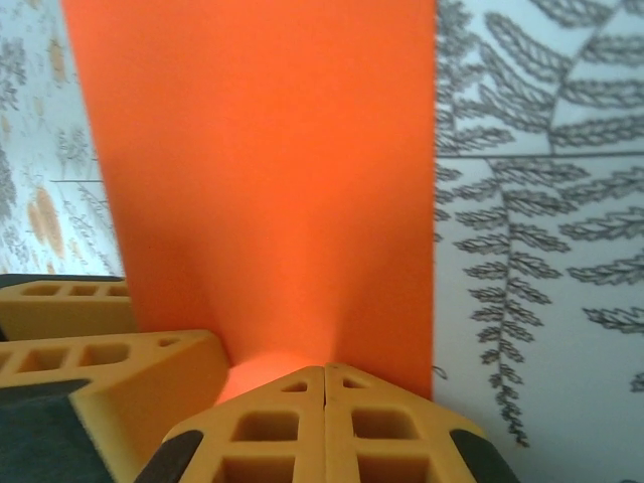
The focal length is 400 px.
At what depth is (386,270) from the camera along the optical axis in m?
0.07

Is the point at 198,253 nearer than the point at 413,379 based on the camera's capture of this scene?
No

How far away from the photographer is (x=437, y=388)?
76mm

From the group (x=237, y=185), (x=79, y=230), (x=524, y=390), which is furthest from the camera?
(x=79, y=230)

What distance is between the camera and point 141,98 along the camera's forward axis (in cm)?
9.7

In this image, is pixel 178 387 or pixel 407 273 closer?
pixel 407 273

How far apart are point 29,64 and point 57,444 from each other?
0.20 meters

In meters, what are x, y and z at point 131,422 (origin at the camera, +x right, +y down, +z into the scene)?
(-0.040, 0.038, 0.082)

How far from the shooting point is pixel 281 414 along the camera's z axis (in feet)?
0.24

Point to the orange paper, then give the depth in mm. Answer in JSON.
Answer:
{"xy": [261, 172], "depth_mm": 88}

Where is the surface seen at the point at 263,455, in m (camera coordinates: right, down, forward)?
(-0.009, 0.032, 0.059)

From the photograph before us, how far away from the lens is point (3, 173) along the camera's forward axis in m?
0.31

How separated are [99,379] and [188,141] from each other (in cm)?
5.6

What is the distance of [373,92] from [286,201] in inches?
1.21

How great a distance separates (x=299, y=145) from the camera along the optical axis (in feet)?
0.26

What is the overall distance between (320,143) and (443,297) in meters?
0.04

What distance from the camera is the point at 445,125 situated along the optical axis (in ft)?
0.20

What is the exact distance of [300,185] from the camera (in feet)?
0.27
